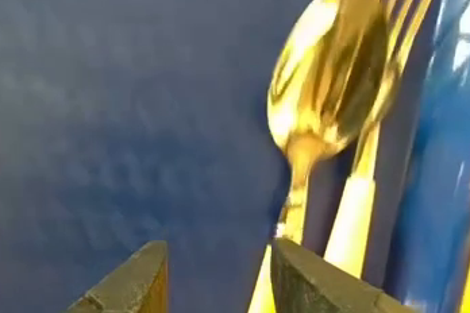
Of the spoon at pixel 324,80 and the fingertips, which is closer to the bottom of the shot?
The fingertips

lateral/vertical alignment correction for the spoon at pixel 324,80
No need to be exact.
Right by 4 cm, up by 3 cm

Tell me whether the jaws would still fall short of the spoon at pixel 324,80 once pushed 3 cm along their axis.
Yes

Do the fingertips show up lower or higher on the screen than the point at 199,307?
Higher

